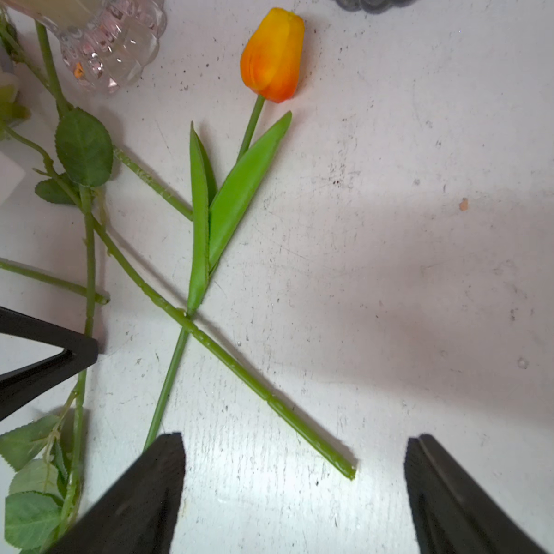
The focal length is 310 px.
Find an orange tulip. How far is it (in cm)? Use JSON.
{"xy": [271, 56], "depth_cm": 17.4}
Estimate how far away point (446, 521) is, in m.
0.063
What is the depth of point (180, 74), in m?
0.228
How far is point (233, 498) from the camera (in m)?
0.183
